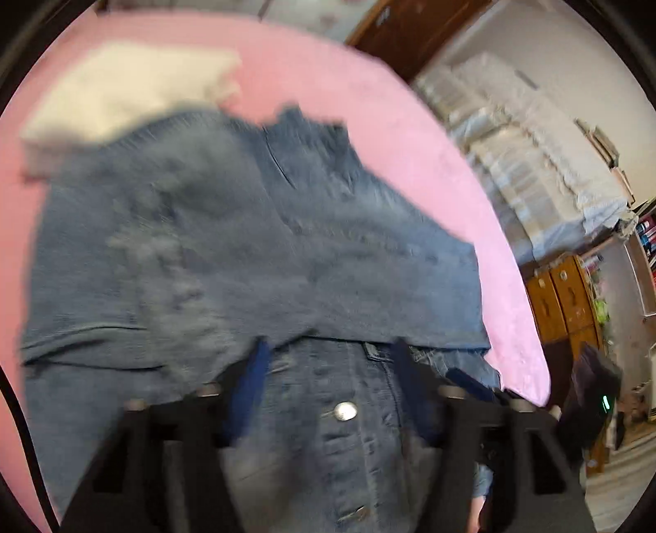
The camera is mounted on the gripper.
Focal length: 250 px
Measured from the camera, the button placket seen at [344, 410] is 18.0 cm away.
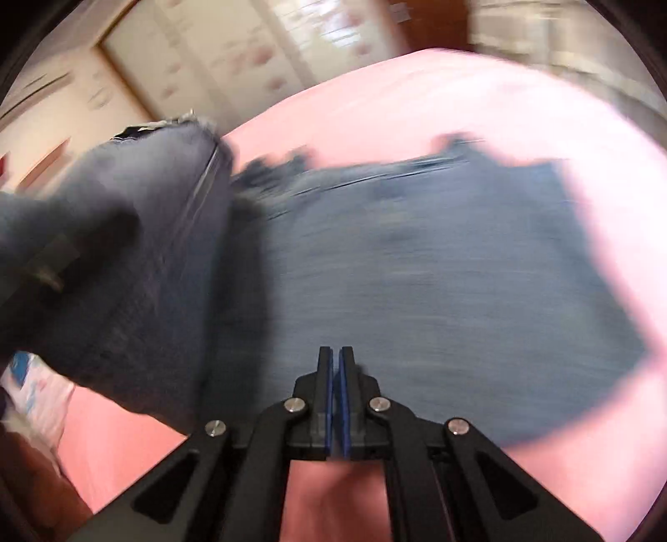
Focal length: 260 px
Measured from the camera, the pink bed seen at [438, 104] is 32.9 cm away.
